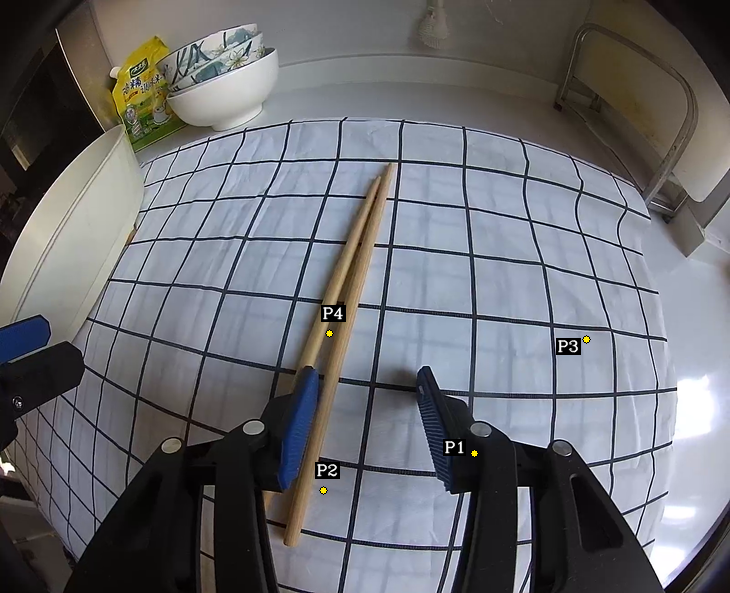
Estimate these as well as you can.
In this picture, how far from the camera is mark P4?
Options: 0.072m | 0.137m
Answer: 0.137m
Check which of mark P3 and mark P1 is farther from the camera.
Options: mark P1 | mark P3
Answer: mark P3
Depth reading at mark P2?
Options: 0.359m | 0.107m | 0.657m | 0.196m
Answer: 0.107m
